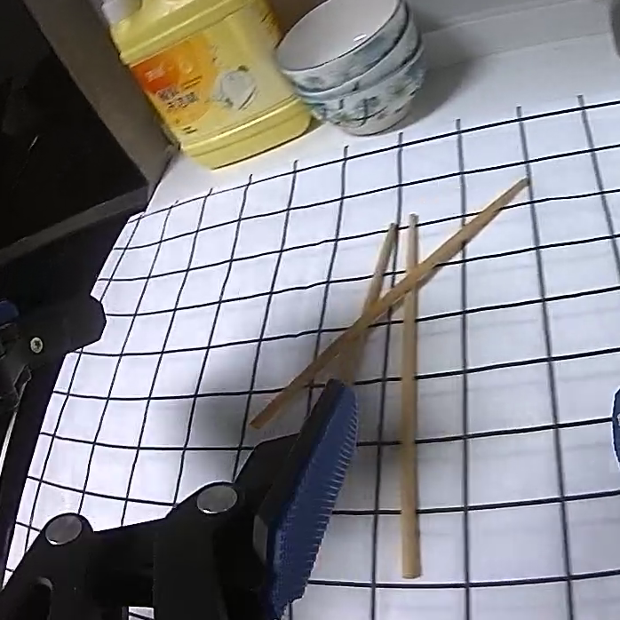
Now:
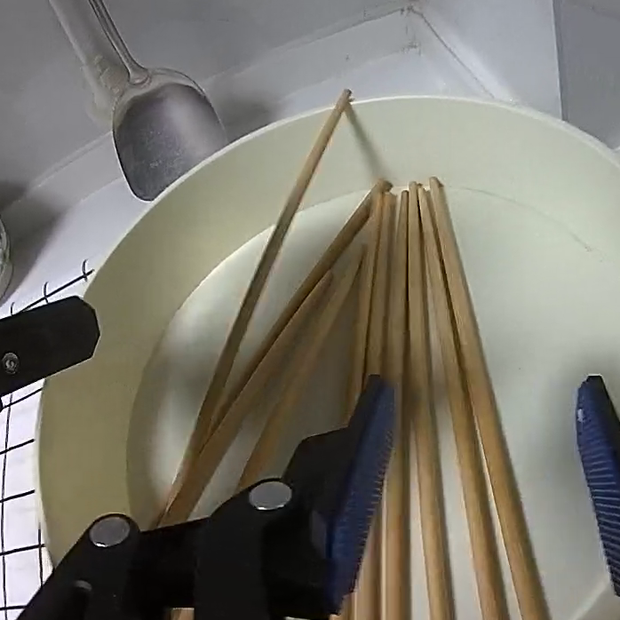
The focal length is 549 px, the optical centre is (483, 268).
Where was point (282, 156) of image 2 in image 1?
out of view
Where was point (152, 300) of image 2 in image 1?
out of view
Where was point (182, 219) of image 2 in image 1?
out of view
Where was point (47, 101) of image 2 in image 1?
out of view
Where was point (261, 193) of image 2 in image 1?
out of view
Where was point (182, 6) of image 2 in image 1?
out of view
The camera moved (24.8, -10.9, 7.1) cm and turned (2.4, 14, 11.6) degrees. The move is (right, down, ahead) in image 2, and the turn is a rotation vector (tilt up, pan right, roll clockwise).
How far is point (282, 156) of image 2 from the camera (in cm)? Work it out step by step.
In image 1: out of view, so can't triangulate
Depth ≈ 28.6 cm
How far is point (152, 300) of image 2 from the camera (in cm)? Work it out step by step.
In image 1: out of view, so can't triangulate
Depth ≈ 26.5 cm
